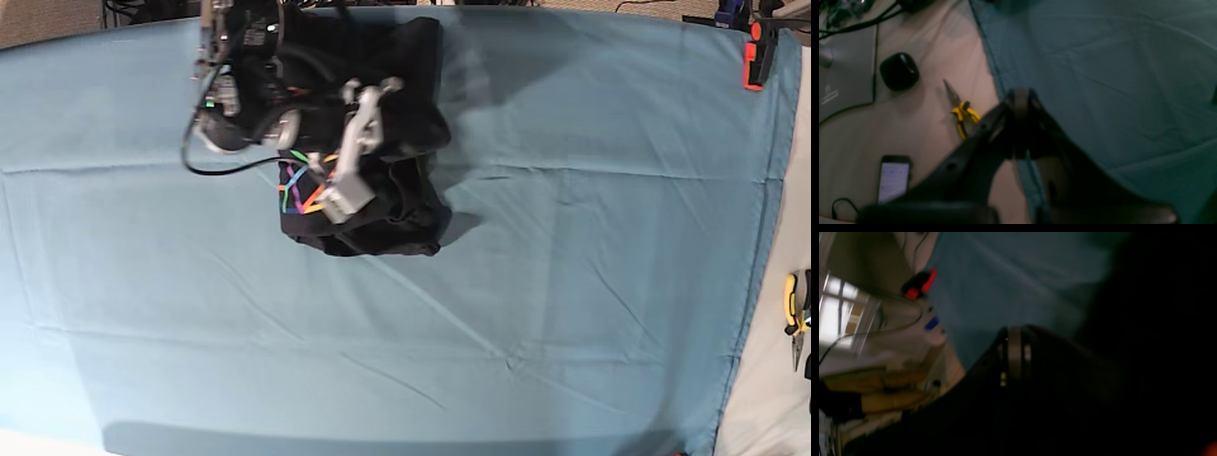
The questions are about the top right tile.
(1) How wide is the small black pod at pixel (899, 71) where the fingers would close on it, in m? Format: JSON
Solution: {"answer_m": 0.076}
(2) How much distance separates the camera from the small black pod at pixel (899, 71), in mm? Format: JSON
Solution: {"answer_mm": 375}
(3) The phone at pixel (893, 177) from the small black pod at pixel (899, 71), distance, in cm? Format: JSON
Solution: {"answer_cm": 24.1}
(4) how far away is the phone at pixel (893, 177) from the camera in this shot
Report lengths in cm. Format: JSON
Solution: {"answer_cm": 38.0}
